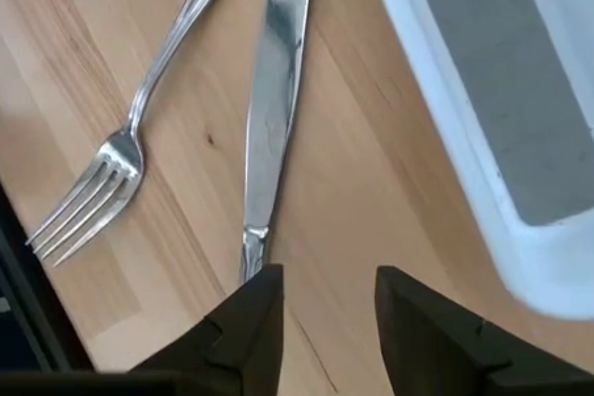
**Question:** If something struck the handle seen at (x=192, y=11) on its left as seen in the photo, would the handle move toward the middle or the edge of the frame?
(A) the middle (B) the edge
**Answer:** A

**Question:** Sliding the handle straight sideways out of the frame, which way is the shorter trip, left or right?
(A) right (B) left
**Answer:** B

